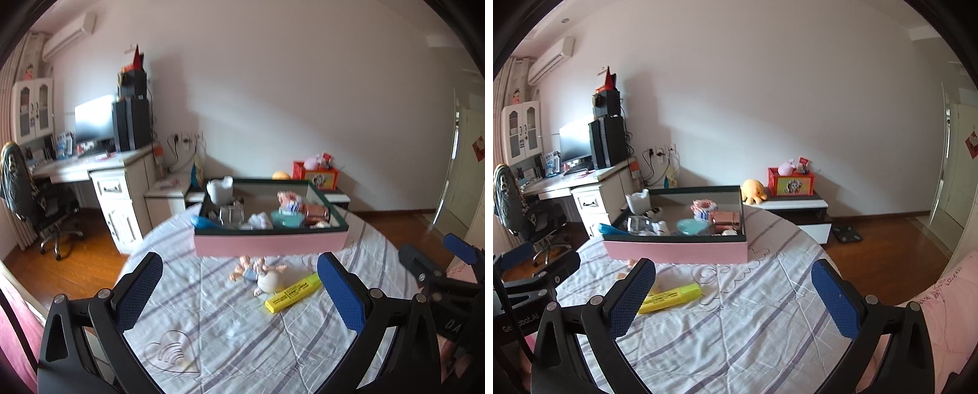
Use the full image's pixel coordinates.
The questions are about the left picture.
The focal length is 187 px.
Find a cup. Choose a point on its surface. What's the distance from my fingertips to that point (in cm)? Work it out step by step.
Where the fingertips would meet: at (238, 248), depth ≈ 13.1 cm
Cup: at (219, 189), depth ≈ 38.5 cm
Forward = object depth - fingertip depth = 38.5 - 13.1 = 25.4 cm
Right of the fingertips ≈ -3.8 cm
Down from the fingertips ≈ -5.5 cm
Total distance = sqrt(forward^2 + right^2 + down^2) = sqrt(25.4^2 + (-3.8)^2 + (-5.5)^2) = 26.3 cm
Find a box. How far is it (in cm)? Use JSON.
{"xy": [269, 245], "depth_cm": 31.0}
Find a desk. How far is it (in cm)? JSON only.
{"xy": [91, 169], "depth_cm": 90.2}
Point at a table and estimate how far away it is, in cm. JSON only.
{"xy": [242, 340], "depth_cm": 18.0}
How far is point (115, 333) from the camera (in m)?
0.041
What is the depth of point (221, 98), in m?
1.255
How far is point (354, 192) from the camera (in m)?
1.603
